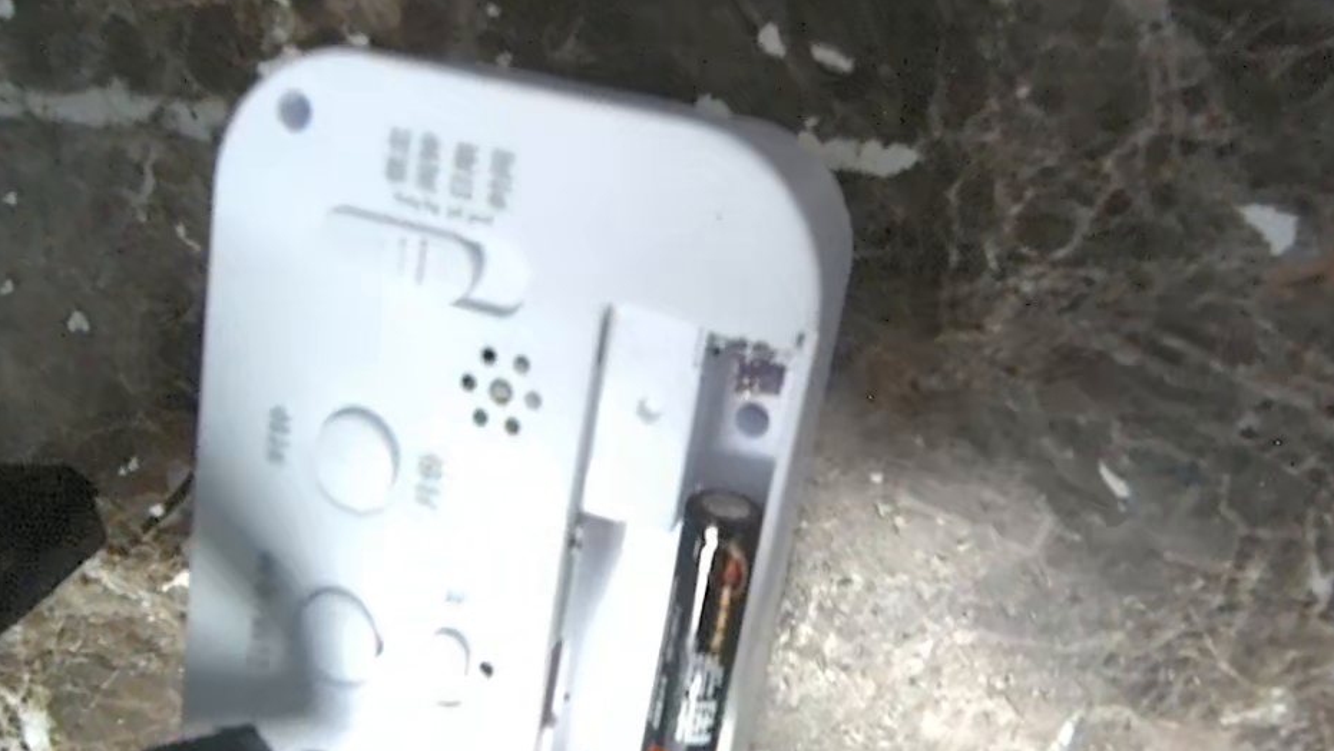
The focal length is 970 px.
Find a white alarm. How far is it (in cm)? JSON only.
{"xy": [528, 281], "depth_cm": 10.9}
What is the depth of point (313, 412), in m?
0.118
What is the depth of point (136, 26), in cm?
16.7
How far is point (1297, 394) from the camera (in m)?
0.137
